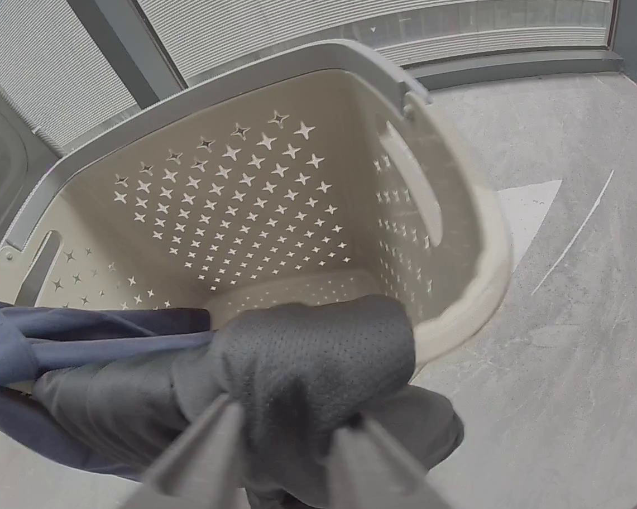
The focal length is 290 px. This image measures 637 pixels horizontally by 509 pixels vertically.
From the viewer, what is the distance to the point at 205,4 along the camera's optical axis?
548mm

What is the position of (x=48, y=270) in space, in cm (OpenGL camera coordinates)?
(-29.5, -2.2, -23.8)

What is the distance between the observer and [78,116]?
0.702 m

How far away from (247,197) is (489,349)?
386mm

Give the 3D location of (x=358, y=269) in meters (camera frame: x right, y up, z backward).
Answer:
(0.064, -0.024, -0.472)

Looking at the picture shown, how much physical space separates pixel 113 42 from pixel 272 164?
1.955 feet

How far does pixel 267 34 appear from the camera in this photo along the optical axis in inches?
25.31

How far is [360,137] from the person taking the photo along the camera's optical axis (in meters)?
0.247

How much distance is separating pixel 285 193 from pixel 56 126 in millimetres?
1023

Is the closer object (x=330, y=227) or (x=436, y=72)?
(x=330, y=227)

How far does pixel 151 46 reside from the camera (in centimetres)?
57.1

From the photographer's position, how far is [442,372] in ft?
1.232

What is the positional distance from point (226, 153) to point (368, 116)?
151mm

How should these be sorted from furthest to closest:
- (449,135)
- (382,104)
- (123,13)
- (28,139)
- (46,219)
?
(123,13) → (28,139) → (46,219) → (382,104) → (449,135)

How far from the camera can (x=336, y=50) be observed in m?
0.197

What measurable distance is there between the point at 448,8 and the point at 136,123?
847 mm

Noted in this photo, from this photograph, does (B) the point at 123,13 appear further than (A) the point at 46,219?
Yes

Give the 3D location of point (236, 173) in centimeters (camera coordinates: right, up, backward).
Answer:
(-9.0, 9.0, -30.5)

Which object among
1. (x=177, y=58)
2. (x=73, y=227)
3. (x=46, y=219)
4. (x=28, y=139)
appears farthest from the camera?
(x=177, y=58)

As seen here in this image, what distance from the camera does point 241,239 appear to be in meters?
0.400

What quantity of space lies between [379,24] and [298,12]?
0.722ft

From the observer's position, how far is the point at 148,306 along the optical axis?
383mm

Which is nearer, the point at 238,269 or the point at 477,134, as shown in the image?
the point at 238,269
